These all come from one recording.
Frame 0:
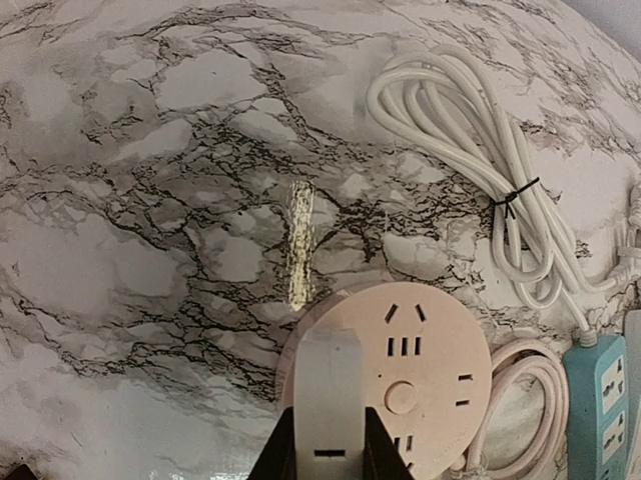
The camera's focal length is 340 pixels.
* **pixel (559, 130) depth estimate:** 22.0 cm.
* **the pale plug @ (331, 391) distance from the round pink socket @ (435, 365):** 8.1 cm.
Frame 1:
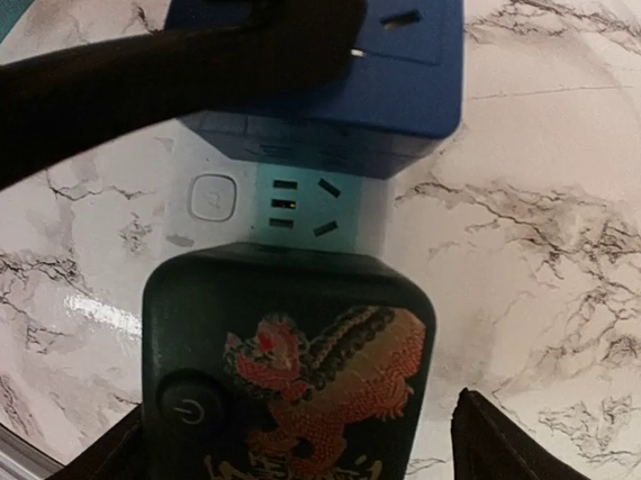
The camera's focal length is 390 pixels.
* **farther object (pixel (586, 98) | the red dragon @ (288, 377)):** Pixel (586, 98).
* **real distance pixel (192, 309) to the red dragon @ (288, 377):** 2.1 cm.
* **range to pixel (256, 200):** 12.4 cm.
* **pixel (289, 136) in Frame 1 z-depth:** 7.9 cm.
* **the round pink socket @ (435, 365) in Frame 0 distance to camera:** 13.6 cm.
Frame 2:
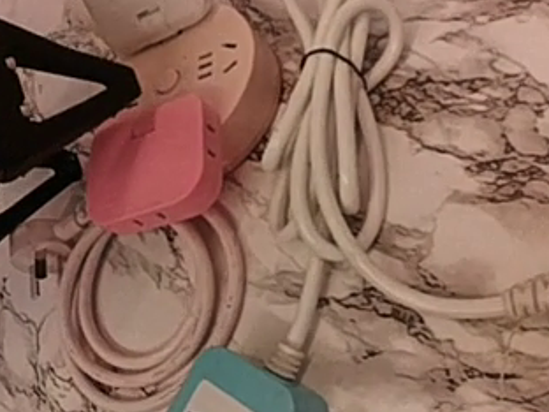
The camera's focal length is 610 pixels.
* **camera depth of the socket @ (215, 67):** 29.1 cm.
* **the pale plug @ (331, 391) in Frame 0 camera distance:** 7.3 cm.
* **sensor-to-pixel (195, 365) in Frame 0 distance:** 14.1 cm.
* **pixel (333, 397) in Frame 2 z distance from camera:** 23.0 cm.
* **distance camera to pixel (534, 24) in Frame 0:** 24.1 cm.
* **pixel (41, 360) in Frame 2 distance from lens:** 31.1 cm.
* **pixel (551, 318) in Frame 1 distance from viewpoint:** 15.3 cm.
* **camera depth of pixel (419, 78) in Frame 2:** 26.9 cm.
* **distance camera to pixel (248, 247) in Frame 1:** 10.0 cm.
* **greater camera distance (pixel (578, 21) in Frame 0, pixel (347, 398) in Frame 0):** Pixel (578, 21) in Frame 0.
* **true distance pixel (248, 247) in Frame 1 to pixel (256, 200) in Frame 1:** 2.8 cm.
